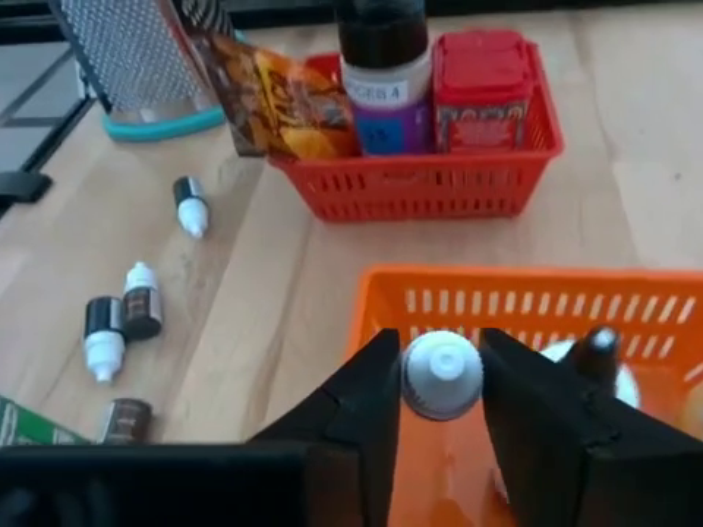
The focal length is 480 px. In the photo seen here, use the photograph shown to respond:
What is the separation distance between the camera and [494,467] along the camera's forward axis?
0.193 meters

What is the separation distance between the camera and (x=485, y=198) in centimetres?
26.4

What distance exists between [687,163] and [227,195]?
30.3 cm

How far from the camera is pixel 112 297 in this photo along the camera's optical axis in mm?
271

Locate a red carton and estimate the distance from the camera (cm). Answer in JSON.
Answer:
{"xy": [485, 88], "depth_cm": 22.3}

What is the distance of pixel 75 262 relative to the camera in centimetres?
31.8

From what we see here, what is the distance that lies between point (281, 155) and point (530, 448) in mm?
207

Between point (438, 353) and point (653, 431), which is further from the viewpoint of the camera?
point (438, 353)

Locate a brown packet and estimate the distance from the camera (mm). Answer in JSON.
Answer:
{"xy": [274, 100], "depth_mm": 258}

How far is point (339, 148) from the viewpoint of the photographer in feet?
0.924

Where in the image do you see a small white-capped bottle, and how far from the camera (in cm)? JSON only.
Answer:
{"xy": [441, 372], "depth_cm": 9.0}

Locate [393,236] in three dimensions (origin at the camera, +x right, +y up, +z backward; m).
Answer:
(0.026, 0.016, -0.286)

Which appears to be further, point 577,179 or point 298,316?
point 577,179

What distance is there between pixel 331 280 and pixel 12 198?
26.0cm

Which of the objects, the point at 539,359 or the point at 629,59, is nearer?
the point at 539,359

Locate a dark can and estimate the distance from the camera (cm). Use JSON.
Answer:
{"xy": [382, 60], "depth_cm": 22.7}

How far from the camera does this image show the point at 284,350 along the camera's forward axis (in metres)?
0.250

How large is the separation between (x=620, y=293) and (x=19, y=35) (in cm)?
65.8

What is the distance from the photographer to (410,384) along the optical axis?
9.3 centimetres

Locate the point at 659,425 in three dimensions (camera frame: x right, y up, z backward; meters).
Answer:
(0.041, -0.022, -0.059)

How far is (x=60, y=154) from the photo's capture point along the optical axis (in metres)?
0.402
